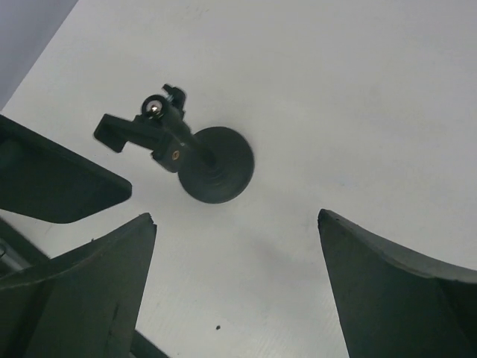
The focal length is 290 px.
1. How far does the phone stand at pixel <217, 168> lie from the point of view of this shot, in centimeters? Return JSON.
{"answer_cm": 40.1}
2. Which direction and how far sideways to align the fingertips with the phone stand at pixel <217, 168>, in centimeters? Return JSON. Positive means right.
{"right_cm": -2.9}
